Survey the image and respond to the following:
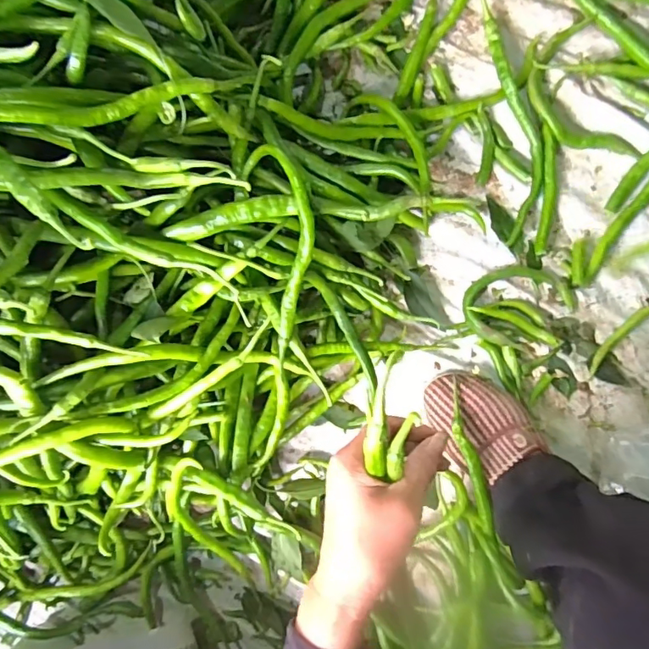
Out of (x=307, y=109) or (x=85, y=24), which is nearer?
(x=85, y=24)

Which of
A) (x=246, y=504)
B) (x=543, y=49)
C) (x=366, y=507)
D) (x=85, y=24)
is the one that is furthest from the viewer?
(x=543, y=49)

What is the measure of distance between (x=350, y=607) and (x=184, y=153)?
0.46m

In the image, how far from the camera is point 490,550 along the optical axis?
0.53m

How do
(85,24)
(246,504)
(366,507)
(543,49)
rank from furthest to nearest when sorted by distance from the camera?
(543,49) > (246,504) > (85,24) > (366,507)

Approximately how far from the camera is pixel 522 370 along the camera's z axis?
1.883ft

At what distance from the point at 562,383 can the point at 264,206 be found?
0.38 metres

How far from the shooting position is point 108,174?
430 millimetres

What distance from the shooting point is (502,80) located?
556mm

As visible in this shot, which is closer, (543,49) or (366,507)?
(366,507)

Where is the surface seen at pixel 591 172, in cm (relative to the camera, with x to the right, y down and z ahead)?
(29.6, -16.9, 57.2)

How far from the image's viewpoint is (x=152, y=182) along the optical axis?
0.45m

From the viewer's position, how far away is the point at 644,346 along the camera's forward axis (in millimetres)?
566

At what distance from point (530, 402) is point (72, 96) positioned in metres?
0.53

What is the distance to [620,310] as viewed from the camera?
57.0 cm

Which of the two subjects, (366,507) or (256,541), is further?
(256,541)

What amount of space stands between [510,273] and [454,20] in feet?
0.95

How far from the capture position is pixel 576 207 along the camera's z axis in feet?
1.89

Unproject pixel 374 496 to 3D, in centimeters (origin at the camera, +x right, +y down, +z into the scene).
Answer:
(3.1, 10.9, 32.8)

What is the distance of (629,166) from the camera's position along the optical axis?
558mm

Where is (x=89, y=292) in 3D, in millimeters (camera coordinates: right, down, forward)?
(-230, -31, 505)

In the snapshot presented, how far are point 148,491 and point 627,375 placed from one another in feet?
1.75

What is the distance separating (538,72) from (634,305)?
27.4cm
